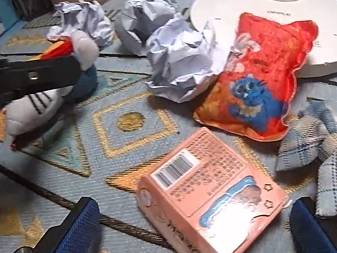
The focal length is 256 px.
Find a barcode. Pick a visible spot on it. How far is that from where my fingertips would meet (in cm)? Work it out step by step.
Where the fingertips would meet: at (195, 199), depth ≈ 12.9 cm
Barcode: at (176, 170), depth ≈ 11.4 cm
Forward = object depth − fingertip depth = 11.4 − 12.9 = -1.5 cm
Right of the fingertips ≈ -0.9 cm
Down from the fingertips ≈ -1.8 cm
Straight-line distance = √(forward² + right² + down²) = √((-1.5)² + (-0.9)² + (-1.8)²) = 2.5 cm
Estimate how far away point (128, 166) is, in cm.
14.2
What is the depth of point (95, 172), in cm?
14.2
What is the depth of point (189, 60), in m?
0.139
